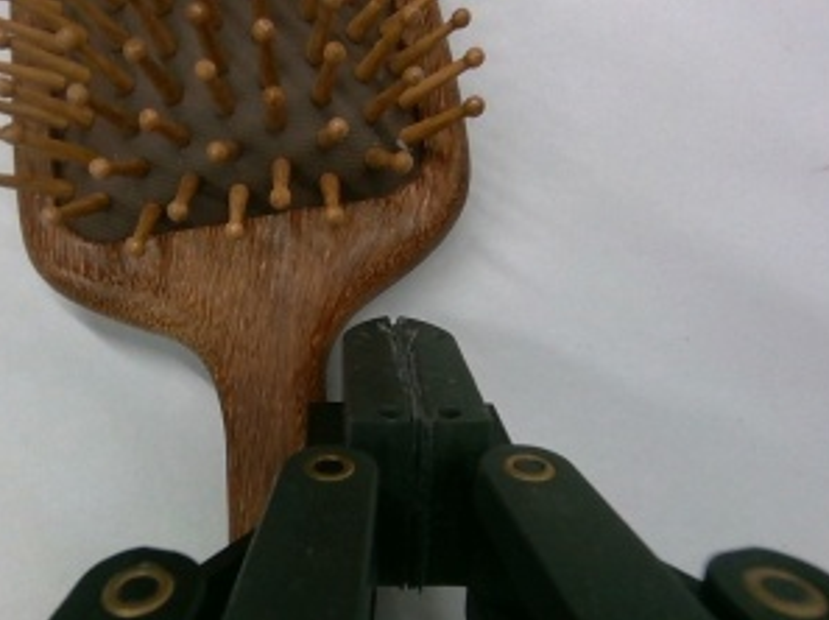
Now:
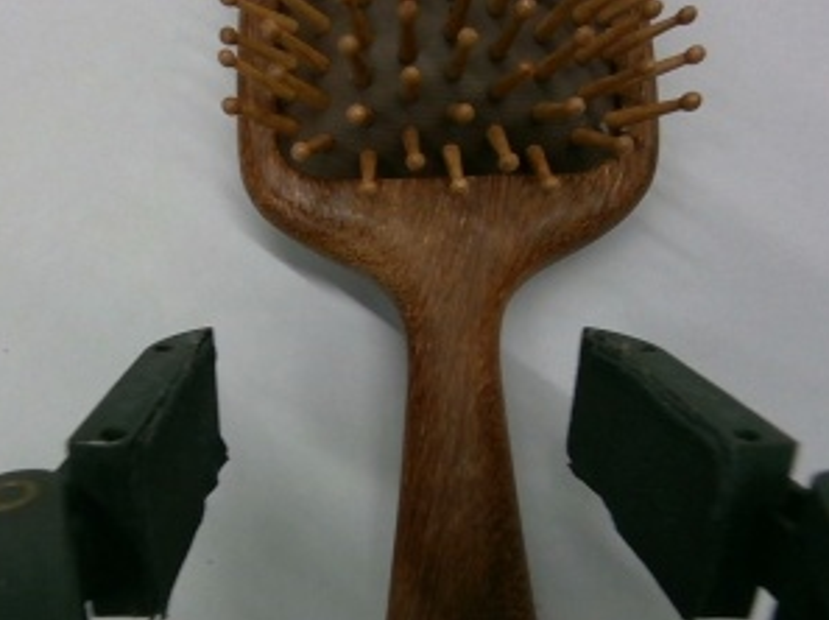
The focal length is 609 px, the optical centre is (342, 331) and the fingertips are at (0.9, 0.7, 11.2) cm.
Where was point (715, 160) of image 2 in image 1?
[538, 169]
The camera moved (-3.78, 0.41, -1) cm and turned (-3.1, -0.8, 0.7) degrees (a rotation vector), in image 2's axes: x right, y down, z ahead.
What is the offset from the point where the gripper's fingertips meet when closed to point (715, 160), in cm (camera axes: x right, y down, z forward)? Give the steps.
Match in image 1: (538, 169)
Lens distortion: small
With the camera's turn undone = (538, 169) rotated by (3.1, 0.8, -0.7) degrees = (548, 130)
Disparity in x = 548 − 715 = -167 px
Pixels from centre = 548 − 342 = 206 px
Depth = (focal length × move right − pixels from centre × move ahead) / disparity = (609 × (-3.78) − 206 × (-1)) / (-167) = (-2302.02 − (-206)) / (-167) = -2096.02 / (-167) = 12.6 cm
Right of the camera ≈ 7.9 cm
Down from the camera ≈ -3.6 cm
Offset = (right, down, depth) − fingertips = (7.9, -3.6, 12.6) − (0.9, 0.7, 11.2) = (7.0, -4.3, 1.4) cm
Would the fingertips close on that exact spot? no
